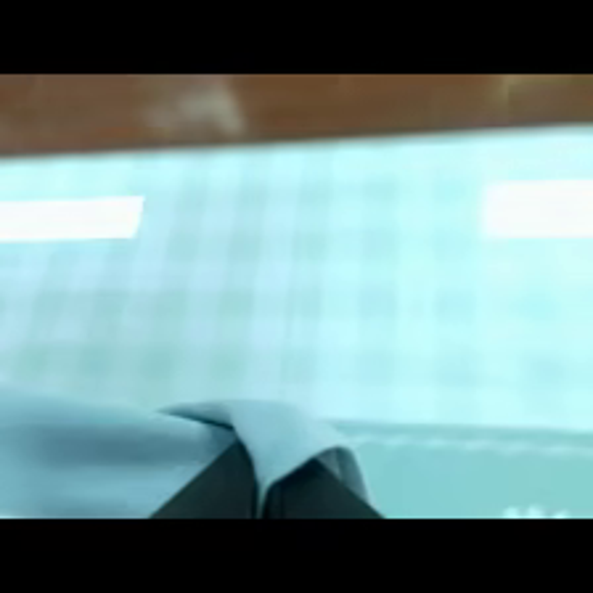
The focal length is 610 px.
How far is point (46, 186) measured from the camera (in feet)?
2.596

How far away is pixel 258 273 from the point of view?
67.0 centimetres

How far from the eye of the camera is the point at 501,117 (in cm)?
68.4

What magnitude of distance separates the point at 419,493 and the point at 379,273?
0.229 meters

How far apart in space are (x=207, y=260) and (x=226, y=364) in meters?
0.129

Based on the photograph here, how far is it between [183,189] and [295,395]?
11.98 inches

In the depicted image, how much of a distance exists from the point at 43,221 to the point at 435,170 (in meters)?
0.479

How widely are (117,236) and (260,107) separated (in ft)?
0.781

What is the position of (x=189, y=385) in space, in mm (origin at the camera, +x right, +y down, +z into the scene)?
(-71, 58, 633)

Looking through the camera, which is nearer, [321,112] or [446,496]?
[446,496]

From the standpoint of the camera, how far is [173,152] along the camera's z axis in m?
0.774

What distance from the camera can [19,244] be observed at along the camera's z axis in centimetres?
75.6

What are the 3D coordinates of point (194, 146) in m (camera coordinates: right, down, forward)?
(-0.080, -0.231, 0.768)

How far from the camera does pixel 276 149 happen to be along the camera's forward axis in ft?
2.445

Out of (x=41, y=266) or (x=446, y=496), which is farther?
(x=41, y=266)

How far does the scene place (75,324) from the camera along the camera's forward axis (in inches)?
27.15

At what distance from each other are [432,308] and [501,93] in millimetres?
276

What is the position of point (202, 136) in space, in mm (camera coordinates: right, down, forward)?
(-69, -244, 767)

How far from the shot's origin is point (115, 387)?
0.645 m

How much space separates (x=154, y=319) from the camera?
2.207ft
